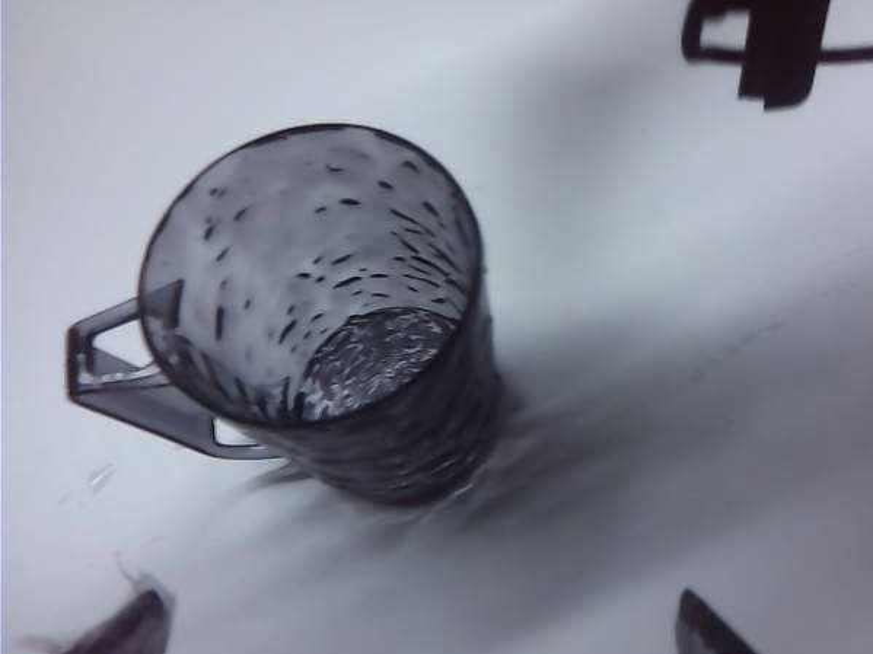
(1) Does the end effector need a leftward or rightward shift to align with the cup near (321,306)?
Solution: I'd say left.
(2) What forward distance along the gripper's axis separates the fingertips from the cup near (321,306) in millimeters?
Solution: Something like 140 millimeters.
